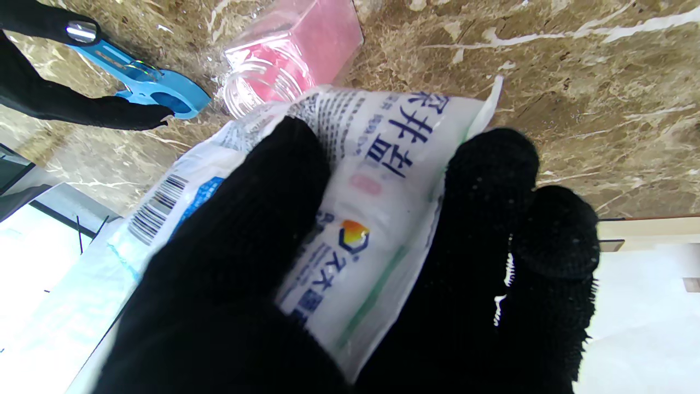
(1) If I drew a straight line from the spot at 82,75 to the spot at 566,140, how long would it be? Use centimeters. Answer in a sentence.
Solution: The vector from the spot at 82,75 to the spot at 566,140 has a length of 58.8 centimeters.
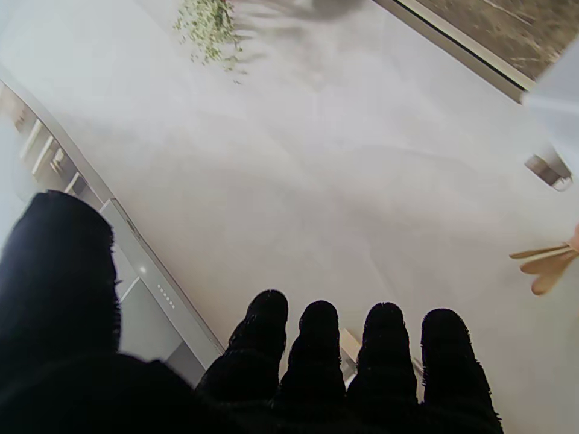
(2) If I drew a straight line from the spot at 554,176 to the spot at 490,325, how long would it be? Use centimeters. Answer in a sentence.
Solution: The vector from the spot at 554,176 to the spot at 490,325 has a length of 21.9 centimeters.
